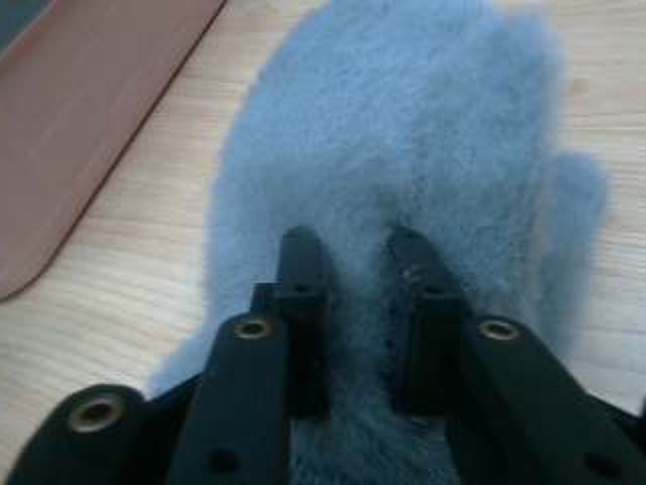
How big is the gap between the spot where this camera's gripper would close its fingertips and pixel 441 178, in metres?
0.036

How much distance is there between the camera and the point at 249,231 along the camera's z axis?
12.1 centimetres

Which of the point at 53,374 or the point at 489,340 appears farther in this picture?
the point at 53,374

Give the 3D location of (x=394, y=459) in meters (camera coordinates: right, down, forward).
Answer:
(0.014, 0.042, 0.085)

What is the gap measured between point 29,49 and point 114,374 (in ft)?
0.424

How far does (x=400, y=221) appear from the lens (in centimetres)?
11.0

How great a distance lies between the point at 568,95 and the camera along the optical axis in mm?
180

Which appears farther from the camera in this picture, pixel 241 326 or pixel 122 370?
pixel 122 370

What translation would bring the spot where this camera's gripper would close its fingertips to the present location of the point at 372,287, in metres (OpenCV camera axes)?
(0.006, 0.002, -0.015)

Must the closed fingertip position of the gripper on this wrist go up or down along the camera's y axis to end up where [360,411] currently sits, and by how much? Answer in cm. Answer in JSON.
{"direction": "down", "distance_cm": 2.5}

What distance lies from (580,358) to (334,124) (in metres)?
0.098

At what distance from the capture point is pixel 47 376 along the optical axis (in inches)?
6.44

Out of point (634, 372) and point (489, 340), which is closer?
point (489, 340)

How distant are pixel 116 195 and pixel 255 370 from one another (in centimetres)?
17.9

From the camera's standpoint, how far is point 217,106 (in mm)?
228

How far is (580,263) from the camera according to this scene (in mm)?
134

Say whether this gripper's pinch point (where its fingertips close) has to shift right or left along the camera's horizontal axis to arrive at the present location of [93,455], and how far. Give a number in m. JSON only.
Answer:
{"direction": "left", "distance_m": 0.030}

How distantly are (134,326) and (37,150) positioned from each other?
8.5cm

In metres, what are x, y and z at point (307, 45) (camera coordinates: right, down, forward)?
(-0.006, -0.071, 0.157)

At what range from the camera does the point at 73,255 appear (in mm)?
194

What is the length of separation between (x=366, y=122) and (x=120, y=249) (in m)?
0.127

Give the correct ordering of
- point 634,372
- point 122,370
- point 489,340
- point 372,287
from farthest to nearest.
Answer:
point 122,370, point 634,372, point 372,287, point 489,340

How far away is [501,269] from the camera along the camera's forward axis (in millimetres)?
103

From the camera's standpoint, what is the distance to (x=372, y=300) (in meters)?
0.096

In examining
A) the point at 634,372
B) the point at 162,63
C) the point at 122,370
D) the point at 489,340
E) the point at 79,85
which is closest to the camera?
the point at 489,340

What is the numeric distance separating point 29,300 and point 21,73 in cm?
9.4

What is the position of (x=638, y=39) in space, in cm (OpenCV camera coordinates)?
(13.2, -8.5, 18.7)
